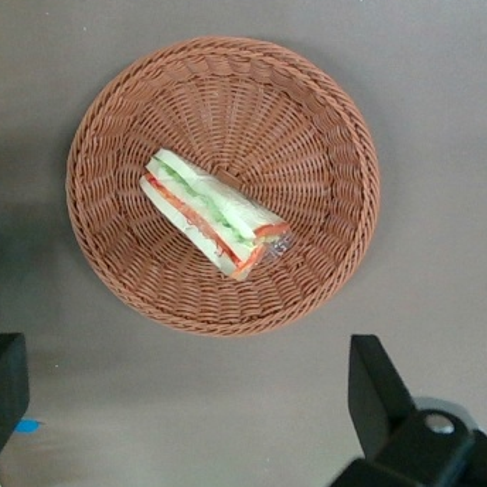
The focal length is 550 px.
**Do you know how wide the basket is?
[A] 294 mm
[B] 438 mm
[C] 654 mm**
A

